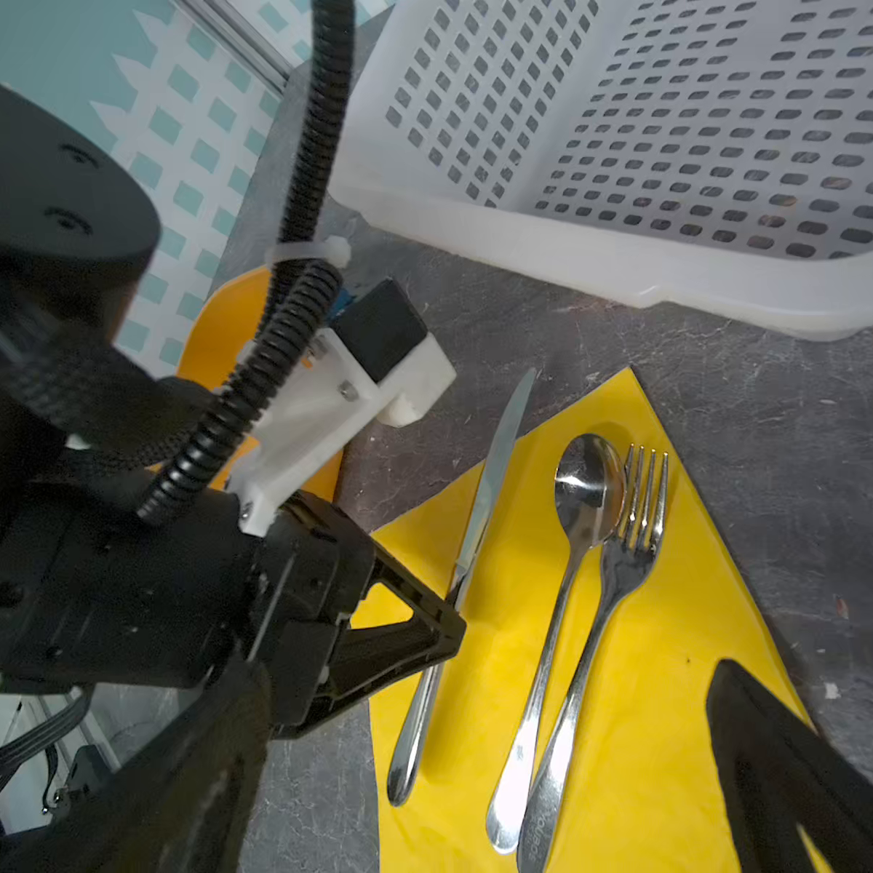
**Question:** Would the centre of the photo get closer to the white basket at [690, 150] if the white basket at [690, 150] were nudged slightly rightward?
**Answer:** no

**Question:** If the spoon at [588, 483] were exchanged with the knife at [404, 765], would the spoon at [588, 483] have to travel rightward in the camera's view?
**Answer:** no

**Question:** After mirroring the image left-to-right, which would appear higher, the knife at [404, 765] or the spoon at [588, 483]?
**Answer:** the spoon

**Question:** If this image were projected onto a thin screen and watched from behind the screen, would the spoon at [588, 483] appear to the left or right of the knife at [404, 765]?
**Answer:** left

